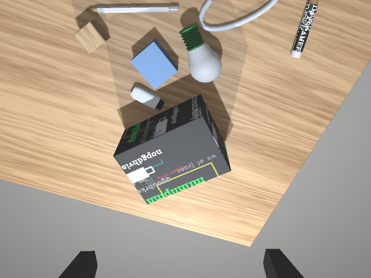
Measured from the camera, the bulb seen at x=201, y=56 is 37.5 centimetres away.
From the point at x=178, y=181 to the bulb seen at x=201, y=56 it is 17.2 centimetres.
The camera is separated from the box seen at x=173, y=150 by 38.8 centimetres.
The camera is separated from the pencil seen at x=135, y=8 by 37.8 centimetres.
Seen from the camera, the marker seen at x=304, y=28 lies at a depth of 38.2 centimetres.
Compared with the plug seen at x=147, y=98, the point at x=92, y=159 is farther from the lens by 6.5 centimetres.
The camera sees the point at x=213, y=61 at a depth of 37.7 centimetres.
